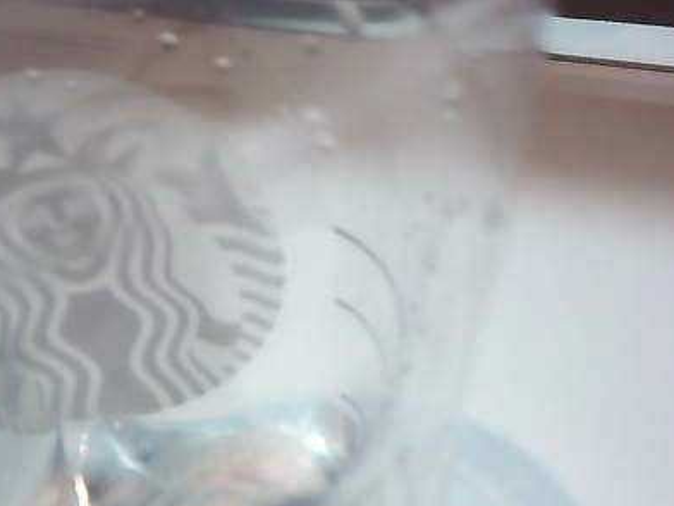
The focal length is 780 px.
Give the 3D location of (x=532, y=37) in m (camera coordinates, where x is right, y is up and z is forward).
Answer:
(0.087, 0.097, 0.370)

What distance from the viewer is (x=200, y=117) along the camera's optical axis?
0.334 m

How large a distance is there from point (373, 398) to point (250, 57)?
225 millimetres

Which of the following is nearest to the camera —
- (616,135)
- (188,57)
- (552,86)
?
(616,135)

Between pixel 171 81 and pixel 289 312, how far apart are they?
165 mm

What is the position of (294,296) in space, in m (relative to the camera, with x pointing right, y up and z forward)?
(-0.013, -0.014, 0.247)

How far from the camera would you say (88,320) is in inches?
9.35

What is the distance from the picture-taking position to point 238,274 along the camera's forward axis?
0.256 m

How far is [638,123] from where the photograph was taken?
0.998 feet

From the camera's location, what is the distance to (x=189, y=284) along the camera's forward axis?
0.824 feet

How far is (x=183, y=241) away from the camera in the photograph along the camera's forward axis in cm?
26.7

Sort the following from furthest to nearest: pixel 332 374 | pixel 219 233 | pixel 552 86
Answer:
1. pixel 552 86
2. pixel 219 233
3. pixel 332 374

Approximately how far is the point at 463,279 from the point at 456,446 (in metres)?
0.070

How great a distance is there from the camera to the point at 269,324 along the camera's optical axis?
0.238 m

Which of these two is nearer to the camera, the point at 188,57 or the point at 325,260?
the point at 325,260

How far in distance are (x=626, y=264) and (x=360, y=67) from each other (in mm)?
173

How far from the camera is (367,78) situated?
0.358 m

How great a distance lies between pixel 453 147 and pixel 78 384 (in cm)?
17.0

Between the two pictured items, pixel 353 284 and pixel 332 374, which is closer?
pixel 332 374

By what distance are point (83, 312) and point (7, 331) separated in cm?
2.4

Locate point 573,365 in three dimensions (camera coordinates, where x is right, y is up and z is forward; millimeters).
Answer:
(59, -28, 201)

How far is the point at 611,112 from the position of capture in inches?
12.27

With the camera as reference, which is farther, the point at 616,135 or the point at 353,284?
the point at 616,135
